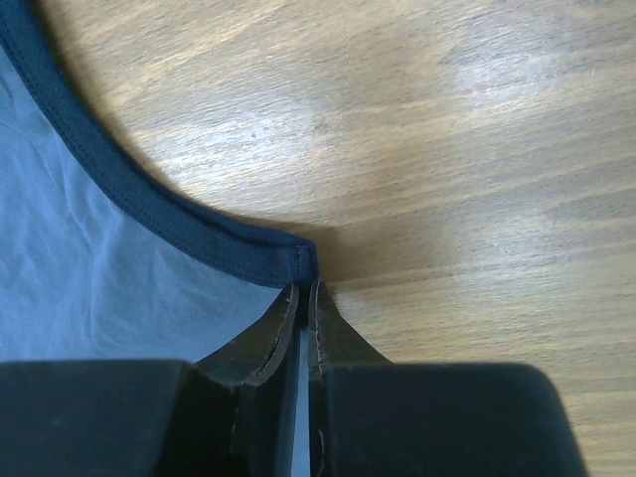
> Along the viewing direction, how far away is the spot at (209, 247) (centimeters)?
Around 16.2 cm
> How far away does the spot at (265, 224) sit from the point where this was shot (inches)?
Around 6.3 in
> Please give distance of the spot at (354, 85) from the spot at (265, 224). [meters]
Around 0.062 m
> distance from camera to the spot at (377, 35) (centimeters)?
Around 12.8 cm
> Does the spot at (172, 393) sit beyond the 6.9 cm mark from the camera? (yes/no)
No
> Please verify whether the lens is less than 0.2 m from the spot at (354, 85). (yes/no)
Yes
